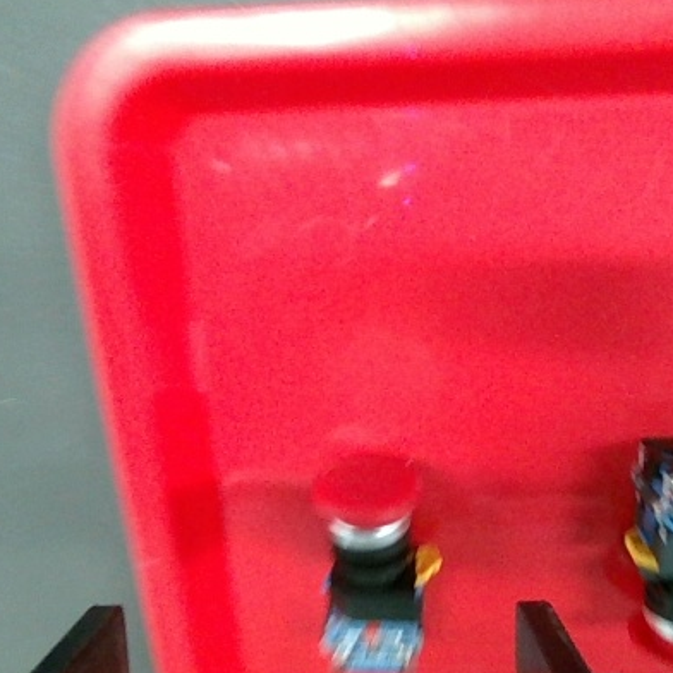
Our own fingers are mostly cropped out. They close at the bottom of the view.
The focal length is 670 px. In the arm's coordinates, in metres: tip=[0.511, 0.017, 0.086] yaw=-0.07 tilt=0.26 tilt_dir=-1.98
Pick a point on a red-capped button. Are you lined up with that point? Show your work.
Red-capped button: at (369, 490)
Where the gripper would land: (354, 503)
Gap right in the image ~ 0.005 m
Gap up in the image ~ 0.002 m
Image right, in the arm's axes = (cos(yaw), sin(yaw)) = (cos(-0.07), sin(-0.07)) = (0.998, -0.070)
Image up, in the arm's axes = (-sin(yaw), cos(yaw)) = (0.070, 0.998)
Move = gap right * image right + gap up * image up = 0.005 * (0.998, -0.070) + 0.002 * (0.070, 0.998) = (0.005, 0.002) m
New position = tip + move = (0.511, 0.017) + (0.005, 0.002) = (0.516, 0.019) m
Distance to move = sqrt(0.005**2 + 0.002**2) = 0.005 m
Lined up (within 0.02 m)? 0.005 < 0.02, so yes
